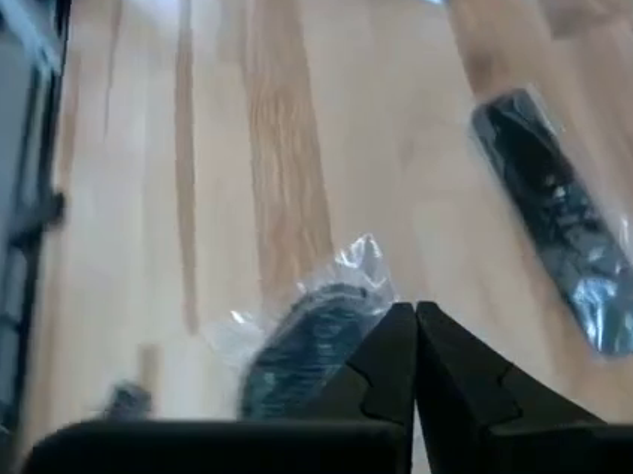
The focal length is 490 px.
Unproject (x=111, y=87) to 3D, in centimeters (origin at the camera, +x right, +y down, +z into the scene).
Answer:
(-15.9, -11.7, 39.7)

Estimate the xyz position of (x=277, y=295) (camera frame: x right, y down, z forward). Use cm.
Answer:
(-2.0, 3.0, 25.7)

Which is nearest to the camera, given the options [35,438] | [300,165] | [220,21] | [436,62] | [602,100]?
[602,100]

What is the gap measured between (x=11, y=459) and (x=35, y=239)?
6.02 inches

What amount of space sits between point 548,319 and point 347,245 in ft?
0.33

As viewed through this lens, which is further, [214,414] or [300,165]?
[300,165]

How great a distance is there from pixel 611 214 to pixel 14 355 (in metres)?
0.38

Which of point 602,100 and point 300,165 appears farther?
point 300,165

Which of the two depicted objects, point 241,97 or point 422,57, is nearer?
point 422,57

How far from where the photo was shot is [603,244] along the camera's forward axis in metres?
0.18

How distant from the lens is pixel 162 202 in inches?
12.80

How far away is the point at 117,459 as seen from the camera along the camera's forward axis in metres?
0.04

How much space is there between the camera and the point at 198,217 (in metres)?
0.30

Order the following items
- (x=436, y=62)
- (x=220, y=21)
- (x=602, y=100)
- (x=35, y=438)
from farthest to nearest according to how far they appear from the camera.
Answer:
(x=220, y=21) > (x=35, y=438) > (x=436, y=62) > (x=602, y=100)

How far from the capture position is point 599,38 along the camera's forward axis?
0.21 m

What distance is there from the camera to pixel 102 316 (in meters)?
0.32

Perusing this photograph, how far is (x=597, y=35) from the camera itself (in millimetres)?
210

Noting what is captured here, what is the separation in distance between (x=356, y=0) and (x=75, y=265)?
0.26 m

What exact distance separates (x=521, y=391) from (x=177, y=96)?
0.34 m

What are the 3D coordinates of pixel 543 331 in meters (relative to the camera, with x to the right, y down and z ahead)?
(0.091, 0.038, 0.185)

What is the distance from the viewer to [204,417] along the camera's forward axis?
25.7cm

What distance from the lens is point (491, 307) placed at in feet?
0.65
